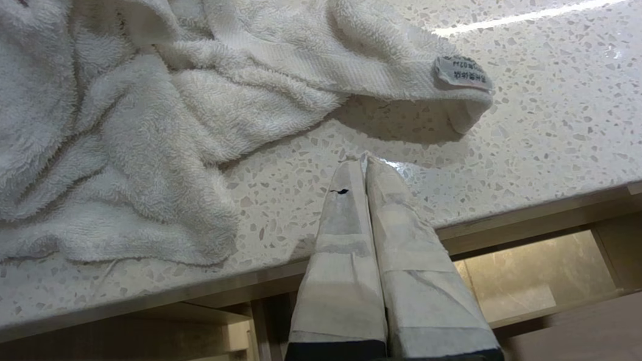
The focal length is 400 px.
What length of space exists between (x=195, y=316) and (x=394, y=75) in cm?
43.2

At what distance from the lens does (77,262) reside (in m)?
0.17

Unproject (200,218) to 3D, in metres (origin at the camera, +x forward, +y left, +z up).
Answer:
(0.163, 0.049, -0.016)

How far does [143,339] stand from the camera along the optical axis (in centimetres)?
40.5

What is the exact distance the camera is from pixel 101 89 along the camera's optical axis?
168 millimetres

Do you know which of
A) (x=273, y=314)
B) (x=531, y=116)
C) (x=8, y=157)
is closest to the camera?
(x=8, y=157)

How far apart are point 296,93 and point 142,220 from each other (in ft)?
0.30

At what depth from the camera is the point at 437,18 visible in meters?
0.23

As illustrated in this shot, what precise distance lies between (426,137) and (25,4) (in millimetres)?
175

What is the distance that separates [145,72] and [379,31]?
102 millimetres

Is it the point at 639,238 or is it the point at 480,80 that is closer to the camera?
the point at 480,80

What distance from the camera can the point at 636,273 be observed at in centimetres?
67.3

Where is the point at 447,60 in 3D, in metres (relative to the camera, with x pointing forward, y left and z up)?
(0.162, -0.052, 0.049)

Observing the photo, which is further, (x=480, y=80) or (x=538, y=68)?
(x=538, y=68)

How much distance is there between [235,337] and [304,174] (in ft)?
2.20

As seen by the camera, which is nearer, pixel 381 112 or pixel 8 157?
pixel 8 157

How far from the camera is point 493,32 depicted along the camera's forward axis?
222mm

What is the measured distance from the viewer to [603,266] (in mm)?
767

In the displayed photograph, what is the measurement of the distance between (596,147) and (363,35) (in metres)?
0.13

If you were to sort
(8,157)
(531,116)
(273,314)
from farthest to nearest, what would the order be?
(273,314)
(531,116)
(8,157)

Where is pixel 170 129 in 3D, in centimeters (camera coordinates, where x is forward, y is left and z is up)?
(16.8, 6.3, 2.1)

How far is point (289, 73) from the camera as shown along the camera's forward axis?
190 mm

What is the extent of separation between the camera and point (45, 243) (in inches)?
6.72
